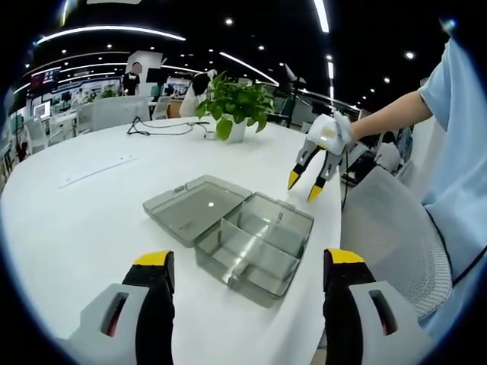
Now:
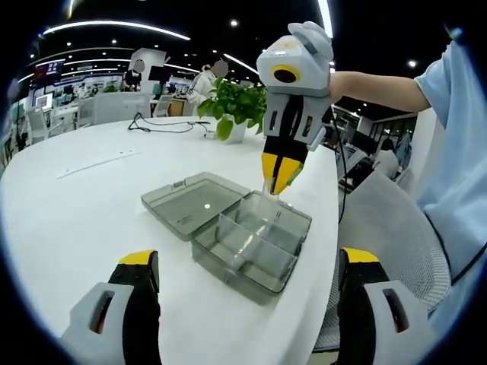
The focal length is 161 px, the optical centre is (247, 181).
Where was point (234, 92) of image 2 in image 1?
[232, 91]
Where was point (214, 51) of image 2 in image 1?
[211, 50]
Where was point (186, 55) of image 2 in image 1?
[182, 55]
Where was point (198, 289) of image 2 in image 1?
[202, 294]
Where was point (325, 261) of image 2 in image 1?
hidden
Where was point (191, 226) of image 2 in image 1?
[193, 233]
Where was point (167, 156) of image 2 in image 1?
[167, 160]
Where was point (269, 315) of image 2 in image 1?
[272, 318]
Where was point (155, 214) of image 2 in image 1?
[157, 221]
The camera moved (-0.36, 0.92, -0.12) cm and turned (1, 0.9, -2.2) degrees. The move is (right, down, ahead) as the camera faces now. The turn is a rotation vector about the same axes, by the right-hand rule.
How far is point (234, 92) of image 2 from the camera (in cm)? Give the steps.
In image 1: (232, 91)
Lens distortion: too large to triangulate
Depth by eye ≈ 61.3 cm
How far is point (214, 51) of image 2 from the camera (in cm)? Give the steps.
In image 1: (211, 50)
Lens distortion: too large to triangulate
Depth by eye ≈ 372.6 cm
